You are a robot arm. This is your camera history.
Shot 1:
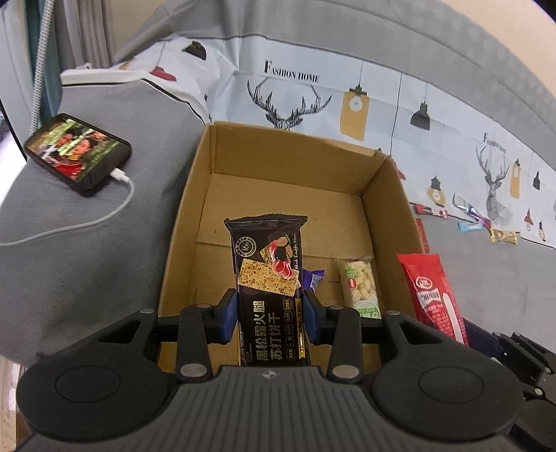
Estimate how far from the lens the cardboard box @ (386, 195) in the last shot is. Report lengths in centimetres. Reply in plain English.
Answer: I'd estimate 37.3 centimetres.
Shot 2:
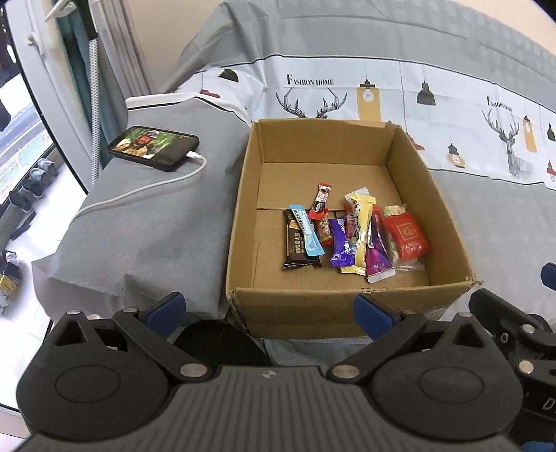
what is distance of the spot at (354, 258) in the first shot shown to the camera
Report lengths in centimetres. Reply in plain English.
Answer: Depth: 37.7 centimetres.
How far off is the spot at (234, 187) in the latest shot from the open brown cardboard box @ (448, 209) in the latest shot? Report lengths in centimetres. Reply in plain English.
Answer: About 32.7 centimetres apart.
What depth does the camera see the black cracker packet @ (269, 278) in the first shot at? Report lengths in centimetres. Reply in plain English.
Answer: 14.6 centimetres, roughly.
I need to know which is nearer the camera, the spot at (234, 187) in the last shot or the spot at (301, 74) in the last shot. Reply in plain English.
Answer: The spot at (234, 187) in the last shot is nearer the lens.
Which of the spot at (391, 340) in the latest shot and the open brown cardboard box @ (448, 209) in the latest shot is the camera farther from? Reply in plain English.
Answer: The open brown cardboard box @ (448, 209) in the latest shot is deeper.
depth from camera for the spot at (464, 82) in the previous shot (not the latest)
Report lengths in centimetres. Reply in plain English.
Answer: I'd estimate 44.5 centimetres.
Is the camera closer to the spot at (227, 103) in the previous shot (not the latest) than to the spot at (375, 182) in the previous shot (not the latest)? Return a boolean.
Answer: false
